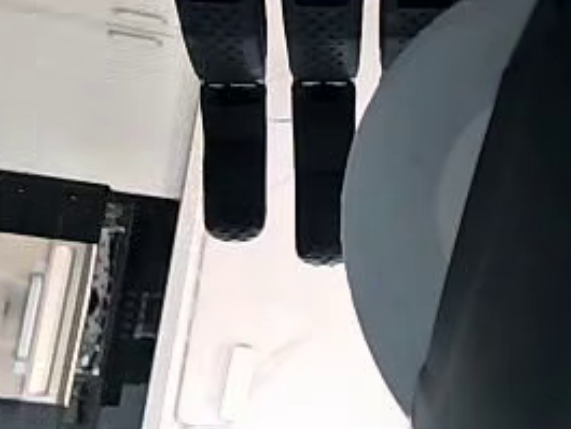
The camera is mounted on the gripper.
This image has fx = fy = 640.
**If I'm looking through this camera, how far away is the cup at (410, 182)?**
The camera is 2.9 in from the cup at (410, 182).

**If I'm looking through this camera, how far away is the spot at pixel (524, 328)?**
The camera is 2.2 in from the spot at pixel (524, 328).

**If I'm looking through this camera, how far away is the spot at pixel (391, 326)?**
The camera is 3.1 in from the spot at pixel (391, 326).

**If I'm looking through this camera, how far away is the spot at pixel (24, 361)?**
The camera is 49.0 in from the spot at pixel (24, 361).

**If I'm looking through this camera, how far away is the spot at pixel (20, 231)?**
The camera is 50.0 in from the spot at pixel (20, 231).

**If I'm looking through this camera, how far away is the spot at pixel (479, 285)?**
The camera is 2.4 in from the spot at pixel (479, 285).

